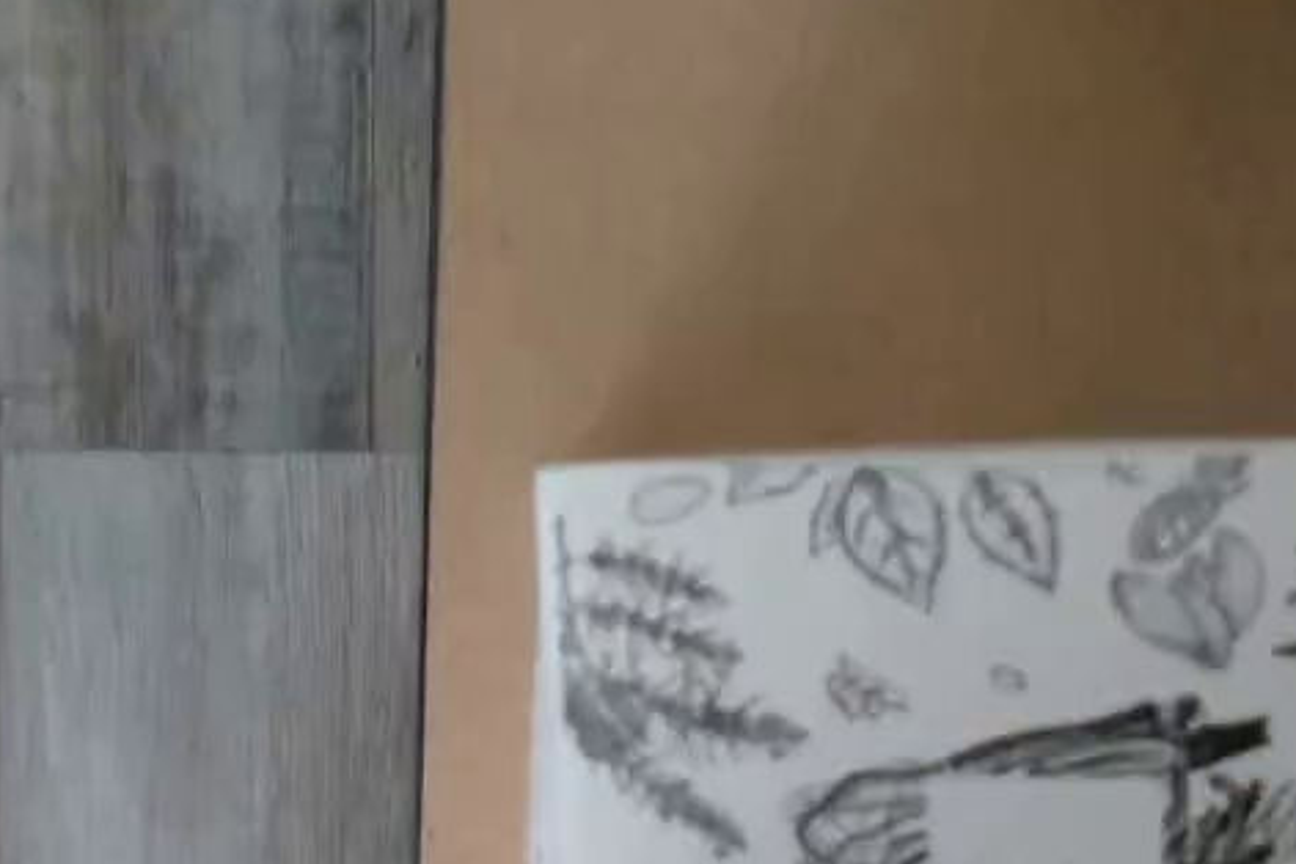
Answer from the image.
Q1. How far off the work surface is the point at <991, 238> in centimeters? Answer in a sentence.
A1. Measured up from the work surface, the point at <991, 238> is at 0.0cm.

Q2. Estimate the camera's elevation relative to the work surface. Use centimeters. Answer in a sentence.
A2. The camera is 29.3cm above the work surface.

